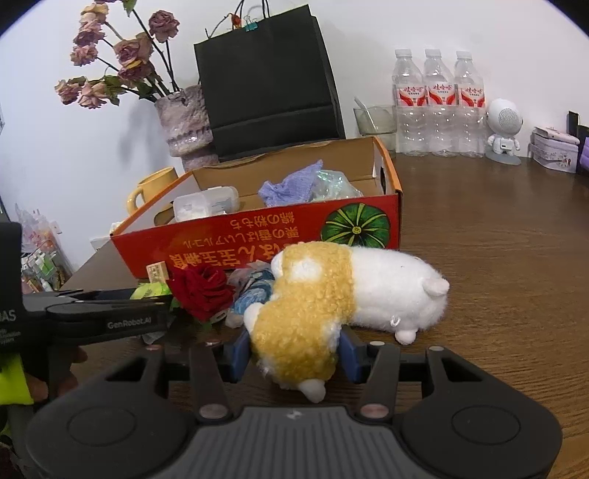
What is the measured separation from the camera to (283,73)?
39.9cm

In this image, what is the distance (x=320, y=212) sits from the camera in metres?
0.22

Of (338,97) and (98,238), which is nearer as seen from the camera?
(338,97)

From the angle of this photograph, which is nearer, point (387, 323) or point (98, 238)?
point (387, 323)

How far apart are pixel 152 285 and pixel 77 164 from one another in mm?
1035

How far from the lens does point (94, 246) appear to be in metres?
1.11

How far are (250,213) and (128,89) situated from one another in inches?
20.62

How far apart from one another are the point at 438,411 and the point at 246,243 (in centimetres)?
22.4

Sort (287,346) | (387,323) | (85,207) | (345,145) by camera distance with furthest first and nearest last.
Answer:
(85,207) > (345,145) > (387,323) > (287,346)

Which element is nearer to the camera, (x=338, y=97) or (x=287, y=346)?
(x=287, y=346)

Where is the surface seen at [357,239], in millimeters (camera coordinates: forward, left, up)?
(230, -52, 22)

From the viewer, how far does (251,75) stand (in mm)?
414

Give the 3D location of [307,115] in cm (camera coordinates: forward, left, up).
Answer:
(43.8, -2.2, 26.9)

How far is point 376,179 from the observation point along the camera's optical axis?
0.39m

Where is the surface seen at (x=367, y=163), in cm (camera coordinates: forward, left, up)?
(39.7, -11.2, 16.0)

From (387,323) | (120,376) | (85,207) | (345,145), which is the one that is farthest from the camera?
(85,207)

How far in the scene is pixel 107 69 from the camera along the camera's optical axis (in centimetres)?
52.9

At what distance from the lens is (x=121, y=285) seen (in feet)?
1.07

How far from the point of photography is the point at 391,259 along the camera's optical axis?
0.15m

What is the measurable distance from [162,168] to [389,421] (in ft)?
2.85

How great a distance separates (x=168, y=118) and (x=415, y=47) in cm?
54.1

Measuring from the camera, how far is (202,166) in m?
0.57

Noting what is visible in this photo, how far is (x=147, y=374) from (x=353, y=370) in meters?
0.07
